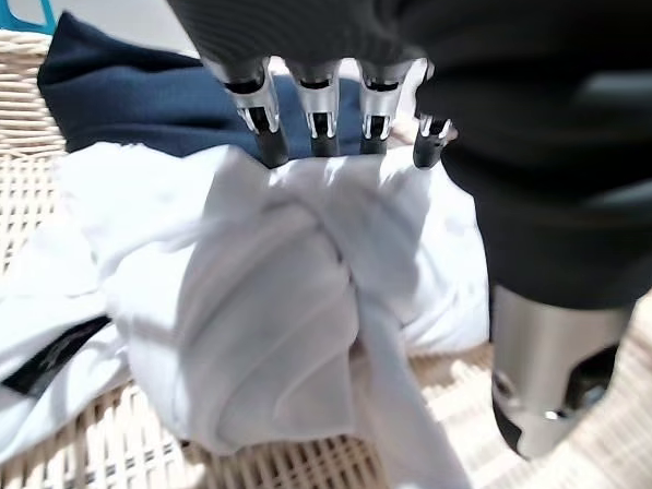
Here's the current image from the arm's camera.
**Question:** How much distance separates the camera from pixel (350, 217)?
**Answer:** 14.0 cm

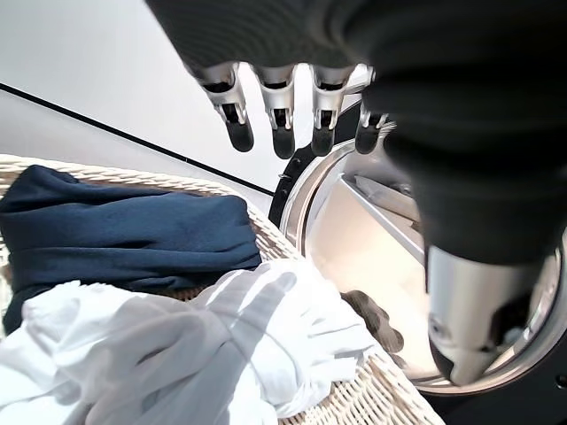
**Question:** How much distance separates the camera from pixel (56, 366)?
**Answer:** 13.8 cm

